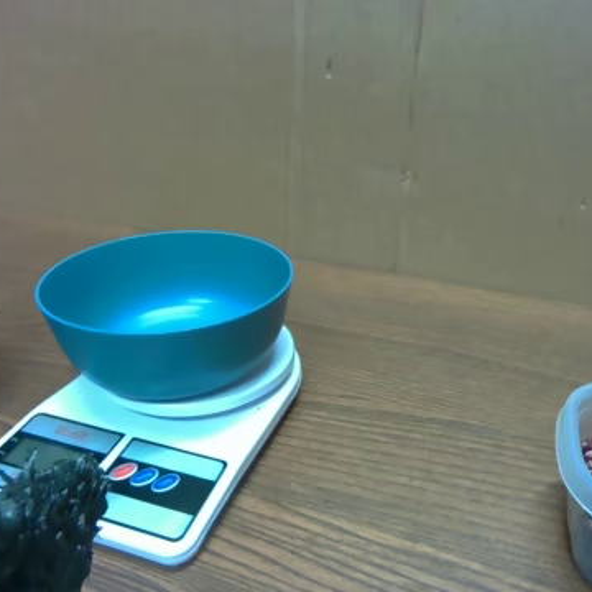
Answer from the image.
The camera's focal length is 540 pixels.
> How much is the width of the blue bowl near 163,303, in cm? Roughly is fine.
14 cm
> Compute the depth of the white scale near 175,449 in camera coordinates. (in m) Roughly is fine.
0.33 m
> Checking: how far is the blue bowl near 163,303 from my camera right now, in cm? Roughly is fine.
44 cm
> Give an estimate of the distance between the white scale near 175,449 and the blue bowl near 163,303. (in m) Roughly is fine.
0.15 m
